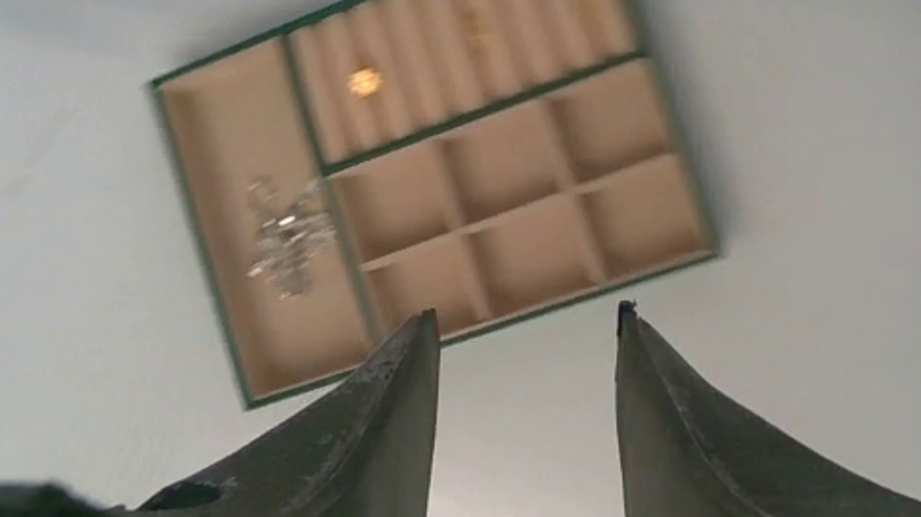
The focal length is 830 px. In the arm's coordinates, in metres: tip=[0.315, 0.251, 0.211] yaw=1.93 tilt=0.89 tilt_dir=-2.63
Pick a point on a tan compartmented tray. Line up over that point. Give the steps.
Tan compartmented tray: pixel (458, 92)
Going straight down, the gripper lands at: (612, 269)
Error right in the picture ≈ -0.064 m
Error up in the picture ≈ 0.073 m
Picture right, in the arm's axes = (cos(yaw), sin(yaw)) = (cos(1.93), sin(1.93)) = (-0.352, 0.936)
Picture up, in the arm's axes = (-sin(yaw), cos(yaw)) = (-0.936, -0.352)
Move = error right × picture right + error up × picture up = -0.064 × (-0.352, 0.936) + 0.073 × (-0.936, -0.352) = (-0.046, -0.086) m
New position = tip + move = (0.315, 0.251) + (-0.046, -0.086) = (0.269, 0.165) m
Distance to move = √((-0.046)² + (-0.086)²) = 0.098 m
Lined up to begin with (within 0.02 m)? 0.098 ≥ 0.02, so no
